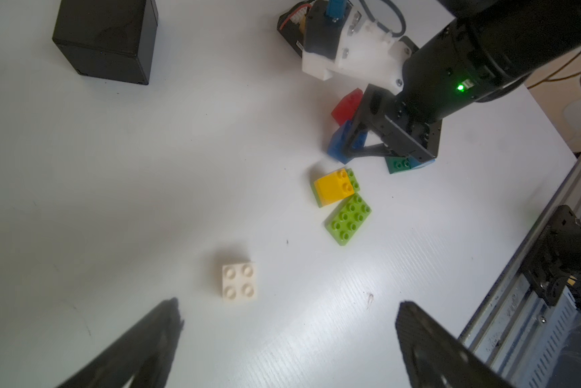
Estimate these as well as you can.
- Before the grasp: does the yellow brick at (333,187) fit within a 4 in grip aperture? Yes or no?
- Yes
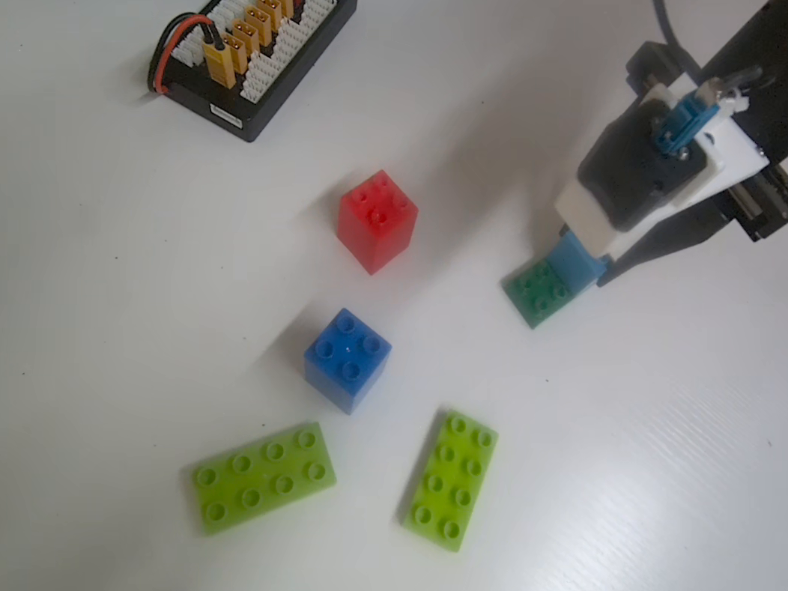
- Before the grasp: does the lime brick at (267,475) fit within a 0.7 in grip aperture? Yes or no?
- No
